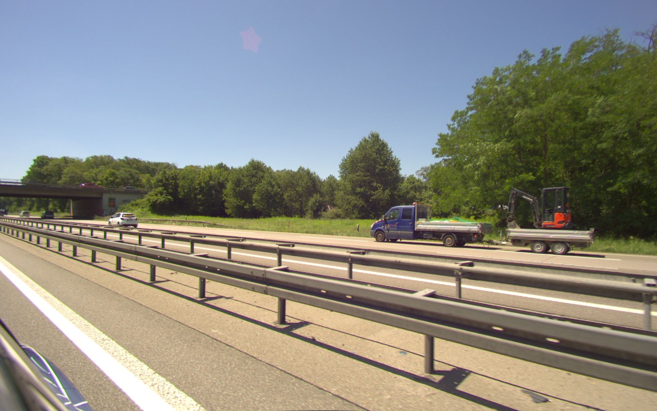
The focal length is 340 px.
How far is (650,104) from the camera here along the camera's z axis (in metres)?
20.4

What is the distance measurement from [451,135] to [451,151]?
1.39m

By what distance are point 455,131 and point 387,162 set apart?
71.5 feet

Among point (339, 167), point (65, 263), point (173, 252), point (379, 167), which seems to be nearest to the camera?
point (65, 263)

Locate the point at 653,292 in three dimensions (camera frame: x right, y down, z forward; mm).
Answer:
(3411, 886, 3525)

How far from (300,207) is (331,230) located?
139 ft

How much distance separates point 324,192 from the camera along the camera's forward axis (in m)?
77.2

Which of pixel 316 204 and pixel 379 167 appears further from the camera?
pixel 316 204

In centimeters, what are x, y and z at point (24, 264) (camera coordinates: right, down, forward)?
(-825, 160, 943)

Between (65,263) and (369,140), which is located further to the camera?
(369,140)

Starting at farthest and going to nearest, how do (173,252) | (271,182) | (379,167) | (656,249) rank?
(271,182) → (379,167) → (656,249) → (173,252)

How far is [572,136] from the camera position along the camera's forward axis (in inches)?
941

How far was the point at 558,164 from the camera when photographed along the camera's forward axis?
81.9 feet

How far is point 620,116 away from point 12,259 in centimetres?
2982

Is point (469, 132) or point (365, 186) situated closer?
point (469, 132)

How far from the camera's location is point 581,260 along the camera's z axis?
13262mm

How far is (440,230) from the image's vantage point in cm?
1870

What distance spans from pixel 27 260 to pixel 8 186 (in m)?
75.0

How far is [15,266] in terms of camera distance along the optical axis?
9.03 metres

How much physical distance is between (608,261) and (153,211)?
8256cm

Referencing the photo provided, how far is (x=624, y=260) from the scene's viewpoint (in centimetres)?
1357

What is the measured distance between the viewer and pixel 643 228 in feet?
71.0

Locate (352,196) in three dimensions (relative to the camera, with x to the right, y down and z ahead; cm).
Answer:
(476, -132, 5566)
